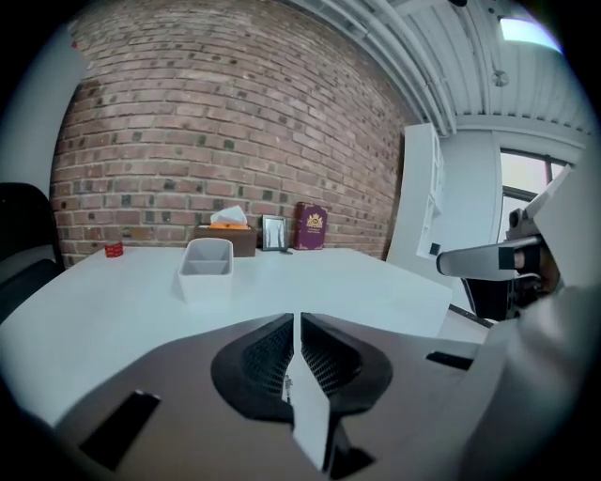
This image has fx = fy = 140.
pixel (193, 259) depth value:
258 mm
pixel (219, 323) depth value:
188 mm
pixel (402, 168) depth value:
1136 mm
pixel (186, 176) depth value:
407 mm
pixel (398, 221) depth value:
1096 mm
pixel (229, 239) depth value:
433 mm
